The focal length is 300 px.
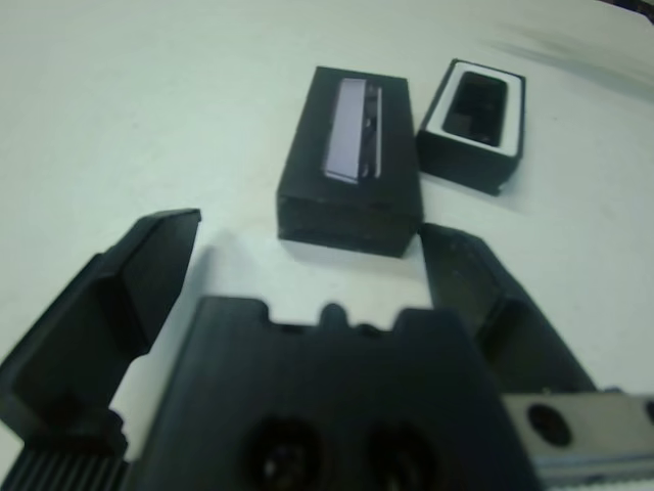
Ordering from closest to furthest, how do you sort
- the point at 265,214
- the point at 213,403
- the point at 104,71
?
the point at 213,403
the point at 265,214
the point at 104,71

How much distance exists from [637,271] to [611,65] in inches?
11.43

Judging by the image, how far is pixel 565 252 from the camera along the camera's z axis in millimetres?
137

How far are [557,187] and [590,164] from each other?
4.3cm

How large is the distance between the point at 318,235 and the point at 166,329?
0.217 ft

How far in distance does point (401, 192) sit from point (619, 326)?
10.1 centimetres

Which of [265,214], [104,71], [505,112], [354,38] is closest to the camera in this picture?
[265,214]

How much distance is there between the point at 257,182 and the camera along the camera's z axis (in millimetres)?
150

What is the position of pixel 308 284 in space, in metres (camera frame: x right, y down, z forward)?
(0.000, 0.015, 0.119)

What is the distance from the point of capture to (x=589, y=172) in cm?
17.6

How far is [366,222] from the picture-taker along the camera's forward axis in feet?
0.39

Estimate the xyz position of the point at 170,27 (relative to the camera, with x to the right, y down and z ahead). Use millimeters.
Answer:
(-123, -194, 264)

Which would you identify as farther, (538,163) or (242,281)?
(538,163)

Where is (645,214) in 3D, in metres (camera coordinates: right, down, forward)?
(0.183, -0.018, 0.158)

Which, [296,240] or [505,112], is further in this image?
[505,112]

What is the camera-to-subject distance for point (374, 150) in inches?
5.25

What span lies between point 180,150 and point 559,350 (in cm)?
17.2

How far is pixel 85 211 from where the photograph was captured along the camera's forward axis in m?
0.13

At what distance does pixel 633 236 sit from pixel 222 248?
19.9cm

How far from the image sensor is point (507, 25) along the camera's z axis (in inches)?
13.03

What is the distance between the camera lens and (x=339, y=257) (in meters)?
0.13

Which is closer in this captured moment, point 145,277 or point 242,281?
point 145,277

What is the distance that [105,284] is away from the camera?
69 millimetres
